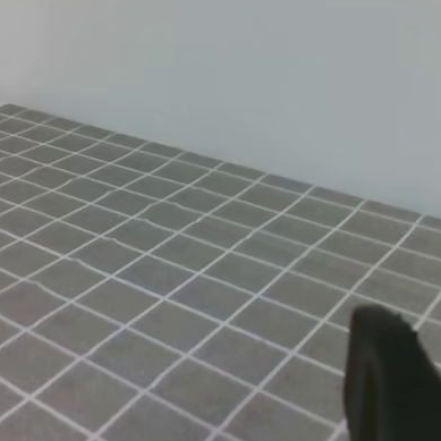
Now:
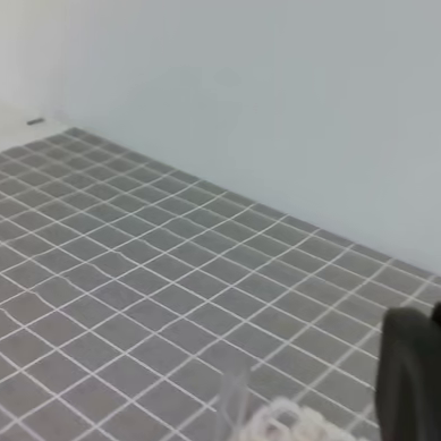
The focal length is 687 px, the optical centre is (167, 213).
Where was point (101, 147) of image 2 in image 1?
[49, 123]
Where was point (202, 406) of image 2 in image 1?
out of view
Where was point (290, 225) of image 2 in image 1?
[322, 197]
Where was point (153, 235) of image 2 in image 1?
[126, 229]
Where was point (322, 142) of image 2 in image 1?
[361, 69]
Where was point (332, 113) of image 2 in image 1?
[375, 23]
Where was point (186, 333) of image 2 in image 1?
[197, 383]
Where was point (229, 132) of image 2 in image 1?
[220, 77]
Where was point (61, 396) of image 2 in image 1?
out of view
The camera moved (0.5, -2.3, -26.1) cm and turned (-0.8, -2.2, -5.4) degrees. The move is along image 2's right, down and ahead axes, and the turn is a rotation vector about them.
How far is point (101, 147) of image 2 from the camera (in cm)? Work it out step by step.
Match in image 1: (49, 123)
Lens distortion: small
Without the rotation = (49, 123) rotated by (0.8, 2.2, 5.4) degrees = (85, 104)
Shift in y = 104 - 147 = -43 px
Pixels from centre = 104 - 213 = -109 px
Depth = (focal length * move down - pixels from centre * move ahead) / shift = (687 * (-2.3) - (-109) * (-26.1)) / (-43) = (-1580.1 - 2844.9) / (-43) = -4425 / (-43) = 102.9 cm
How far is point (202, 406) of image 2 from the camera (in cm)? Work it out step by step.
Match in image 1: out of view, so can't triangulate
Depth ~ 55.5 cm
